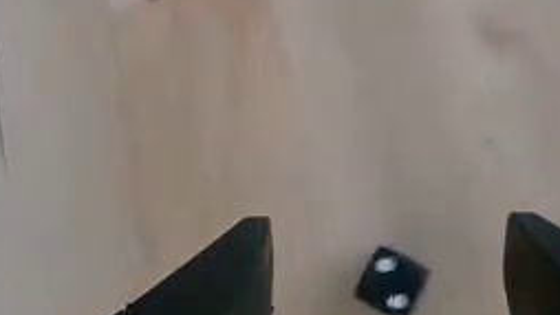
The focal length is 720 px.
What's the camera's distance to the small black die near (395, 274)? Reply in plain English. 18 centimeters from the camera.
